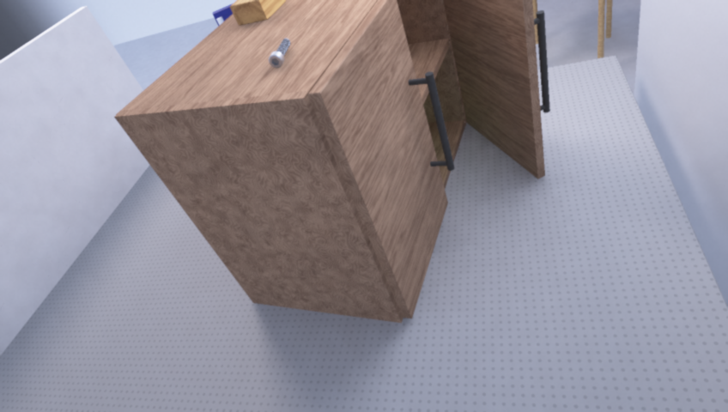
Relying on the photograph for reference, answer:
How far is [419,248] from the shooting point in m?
0.691

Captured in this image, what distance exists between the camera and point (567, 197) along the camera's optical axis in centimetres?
75.1

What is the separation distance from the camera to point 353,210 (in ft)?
1.749

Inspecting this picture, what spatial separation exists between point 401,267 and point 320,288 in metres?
0.129

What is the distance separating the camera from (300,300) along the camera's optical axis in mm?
727

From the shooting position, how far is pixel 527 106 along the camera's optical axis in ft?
2.353

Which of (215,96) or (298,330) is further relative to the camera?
(298,330)

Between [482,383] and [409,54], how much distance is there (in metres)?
0.432

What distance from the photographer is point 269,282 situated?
0.720 meters

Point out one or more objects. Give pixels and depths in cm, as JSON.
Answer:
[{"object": "bolt", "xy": [278, 56], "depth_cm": 50.5}]

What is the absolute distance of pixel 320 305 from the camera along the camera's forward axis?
0.715m

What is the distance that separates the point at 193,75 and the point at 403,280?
1.222ft

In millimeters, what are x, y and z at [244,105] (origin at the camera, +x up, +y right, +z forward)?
(100, -119, 472)

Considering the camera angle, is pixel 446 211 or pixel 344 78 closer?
pixel 344 78

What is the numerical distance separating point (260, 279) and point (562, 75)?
0.755 m

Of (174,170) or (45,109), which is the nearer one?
(174,170)

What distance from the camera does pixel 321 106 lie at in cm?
44.9

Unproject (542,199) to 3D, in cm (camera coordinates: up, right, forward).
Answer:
(1.0, 28.7, 76.4)
